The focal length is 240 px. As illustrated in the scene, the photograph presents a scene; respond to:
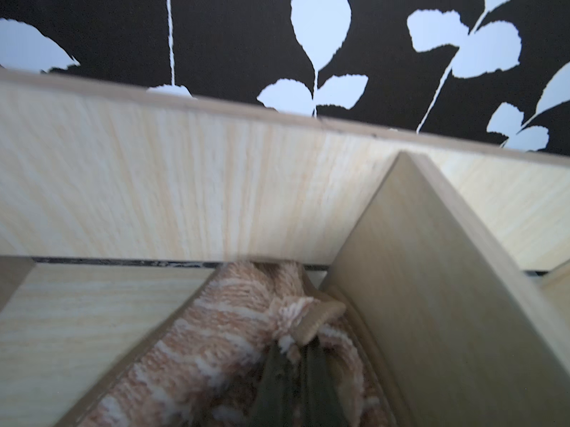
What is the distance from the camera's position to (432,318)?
2.93 inches

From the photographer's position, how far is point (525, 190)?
0.104 meters

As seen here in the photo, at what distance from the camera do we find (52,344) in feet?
0.378

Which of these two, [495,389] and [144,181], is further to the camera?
[144,181]

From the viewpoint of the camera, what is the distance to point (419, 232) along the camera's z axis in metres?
0.079

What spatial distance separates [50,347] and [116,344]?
0.027 m

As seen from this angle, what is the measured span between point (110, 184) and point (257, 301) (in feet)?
0.225

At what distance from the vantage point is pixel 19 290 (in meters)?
0.126

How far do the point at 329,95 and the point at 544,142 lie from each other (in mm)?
421

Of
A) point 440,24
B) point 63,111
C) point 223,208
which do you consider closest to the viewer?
point 63,111

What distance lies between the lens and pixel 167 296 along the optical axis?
134mm

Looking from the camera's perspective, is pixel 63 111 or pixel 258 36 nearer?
pixel 63 111

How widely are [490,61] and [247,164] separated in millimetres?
422

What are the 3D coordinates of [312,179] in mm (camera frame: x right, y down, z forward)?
(11, -13, 96)

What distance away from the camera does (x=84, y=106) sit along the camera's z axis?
0.073 m

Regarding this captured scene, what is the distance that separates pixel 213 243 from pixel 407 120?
0.383 m

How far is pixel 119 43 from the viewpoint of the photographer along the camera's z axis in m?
0.304

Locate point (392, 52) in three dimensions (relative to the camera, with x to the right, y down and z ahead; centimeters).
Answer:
(14.4, -20.1, 30.7)

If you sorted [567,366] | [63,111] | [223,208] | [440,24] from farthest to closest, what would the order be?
[440,24] → [223,208] → [63,111] → [567,366]

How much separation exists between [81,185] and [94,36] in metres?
0.325

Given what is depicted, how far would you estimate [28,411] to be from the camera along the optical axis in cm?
10.1

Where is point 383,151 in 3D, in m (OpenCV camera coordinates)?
(0.038, -0.023, 0.090)

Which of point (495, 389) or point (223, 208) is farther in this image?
point (223, 208)
